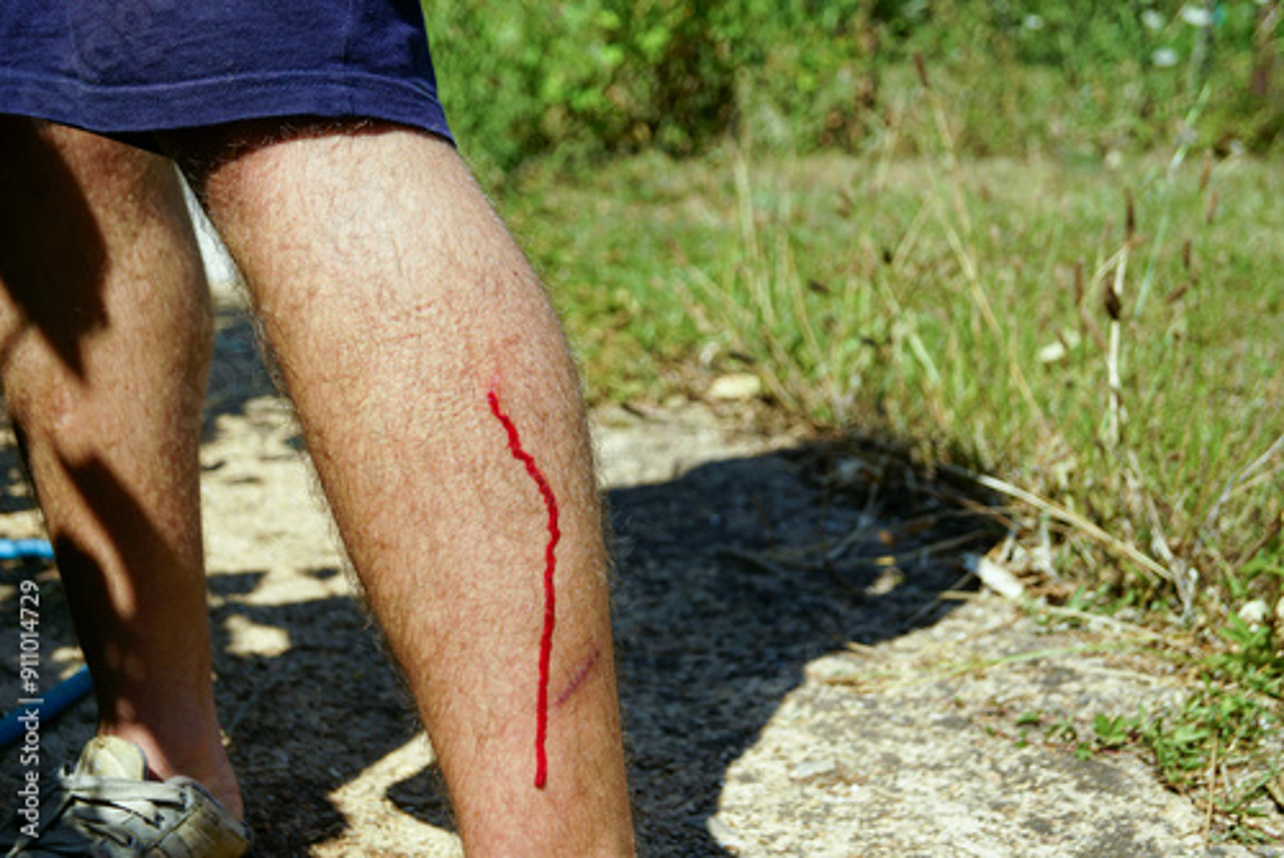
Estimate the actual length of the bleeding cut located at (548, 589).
16.5cm
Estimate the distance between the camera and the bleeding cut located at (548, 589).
83.0cm
